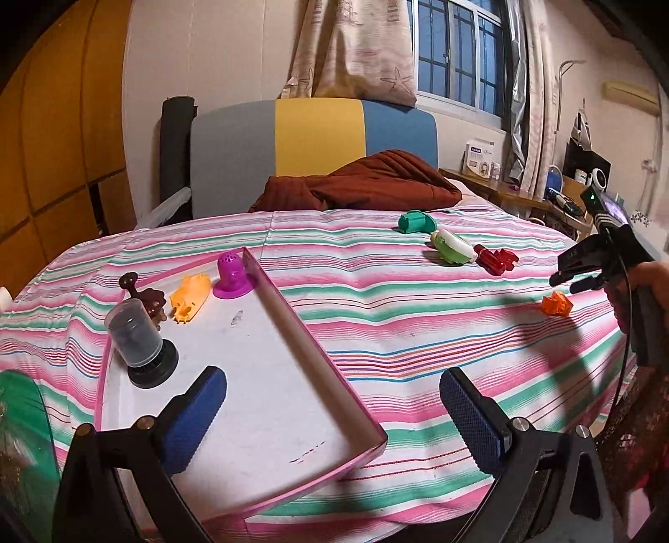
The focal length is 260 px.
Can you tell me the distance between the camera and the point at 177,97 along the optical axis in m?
0.79

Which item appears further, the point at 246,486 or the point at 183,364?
the point at 183,364

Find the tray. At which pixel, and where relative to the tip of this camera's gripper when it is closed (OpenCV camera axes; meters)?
(315, 348), offset (-0.012, 0.008, 0.060)

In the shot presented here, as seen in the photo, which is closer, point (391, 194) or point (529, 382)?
point (529, 382)

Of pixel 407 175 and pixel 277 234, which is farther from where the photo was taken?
pixel 407 175

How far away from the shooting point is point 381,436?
126 mm

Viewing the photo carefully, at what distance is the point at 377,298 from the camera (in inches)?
11.65

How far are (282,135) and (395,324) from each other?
38.32 inches

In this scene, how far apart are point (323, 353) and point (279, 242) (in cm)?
26.6

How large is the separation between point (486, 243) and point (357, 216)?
0.927 feet

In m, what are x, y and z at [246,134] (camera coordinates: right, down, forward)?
(-0.356, -0.654, 0.876)

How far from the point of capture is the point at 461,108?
1.20 metres

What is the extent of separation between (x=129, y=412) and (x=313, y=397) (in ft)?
0.54

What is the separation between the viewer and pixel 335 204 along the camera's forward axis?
22.36 inches

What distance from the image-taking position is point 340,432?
0.15 metres

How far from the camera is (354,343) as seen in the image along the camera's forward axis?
0.755 feet

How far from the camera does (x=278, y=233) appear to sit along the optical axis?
1.424ft

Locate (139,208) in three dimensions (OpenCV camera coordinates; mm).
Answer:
(-1130, -491, 1131)

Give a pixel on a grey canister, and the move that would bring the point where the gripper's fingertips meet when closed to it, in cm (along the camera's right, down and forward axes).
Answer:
[138,338], offset (-15.8, 0.4, 3.4)
